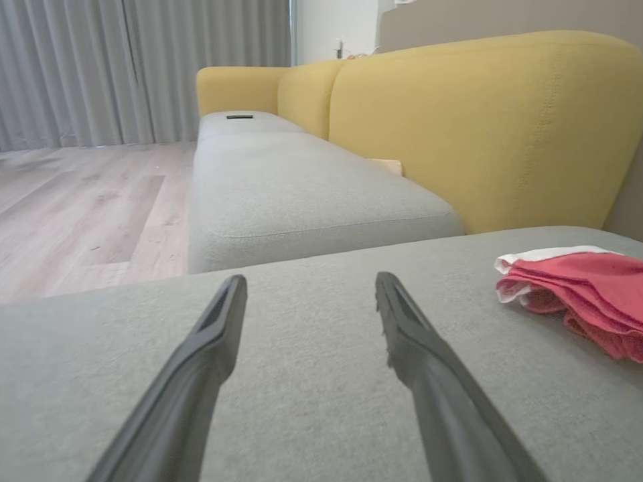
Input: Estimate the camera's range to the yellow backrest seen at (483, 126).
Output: About 70.2 centimeters.
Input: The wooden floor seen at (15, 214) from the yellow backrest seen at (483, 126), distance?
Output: About 201.9 centimeters.
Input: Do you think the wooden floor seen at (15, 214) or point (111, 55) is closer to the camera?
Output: The wooden floor seen at (15, 214).
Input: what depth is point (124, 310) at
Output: About 30.1 centimeters.
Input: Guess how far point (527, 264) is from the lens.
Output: About 28.6 centimeters.
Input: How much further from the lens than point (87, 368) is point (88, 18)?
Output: About 256.1 centimeters.
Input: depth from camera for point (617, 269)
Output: About 28.0 centimeters.
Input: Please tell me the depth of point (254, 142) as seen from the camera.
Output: About 117.1 centimeters.
